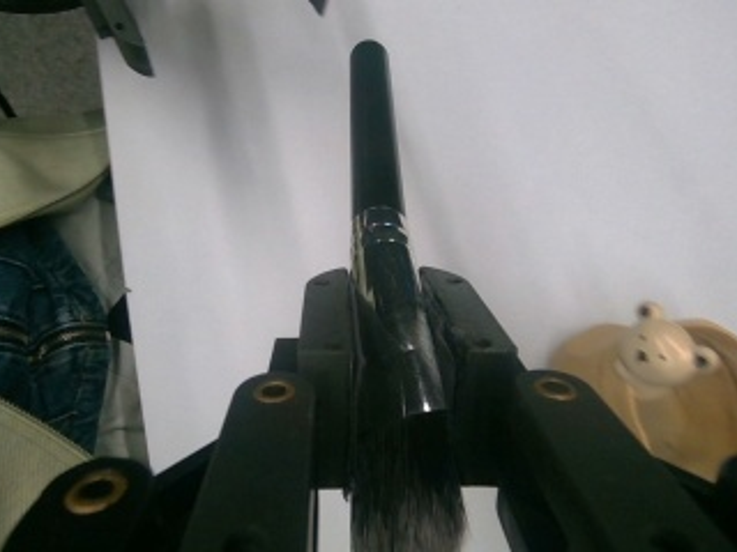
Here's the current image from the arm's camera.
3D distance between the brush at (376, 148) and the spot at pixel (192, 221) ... 0.207 metres
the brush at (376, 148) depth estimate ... 0.136 metres
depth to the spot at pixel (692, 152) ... 0.350 metres
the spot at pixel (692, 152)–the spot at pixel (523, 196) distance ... 0.124 metres
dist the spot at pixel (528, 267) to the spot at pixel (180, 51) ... 0.276 metres
